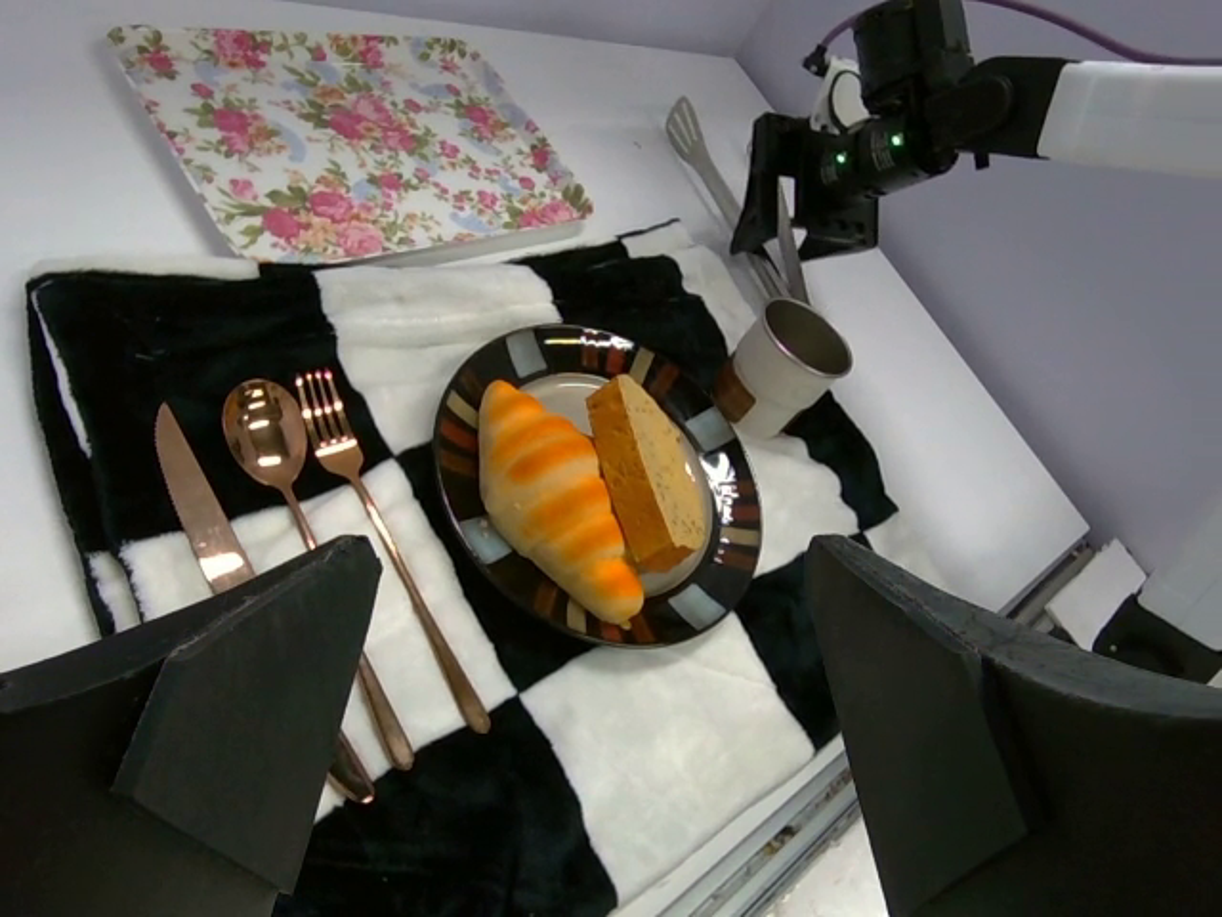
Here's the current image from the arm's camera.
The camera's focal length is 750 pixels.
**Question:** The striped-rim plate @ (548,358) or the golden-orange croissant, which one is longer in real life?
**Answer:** The striped-rim plate

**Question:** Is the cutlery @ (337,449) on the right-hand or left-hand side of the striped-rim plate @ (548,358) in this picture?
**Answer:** Left

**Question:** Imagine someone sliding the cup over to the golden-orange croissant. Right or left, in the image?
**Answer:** Left

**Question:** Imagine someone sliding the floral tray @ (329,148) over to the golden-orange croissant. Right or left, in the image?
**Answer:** Right

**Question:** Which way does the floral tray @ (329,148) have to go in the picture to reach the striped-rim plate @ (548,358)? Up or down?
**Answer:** Down

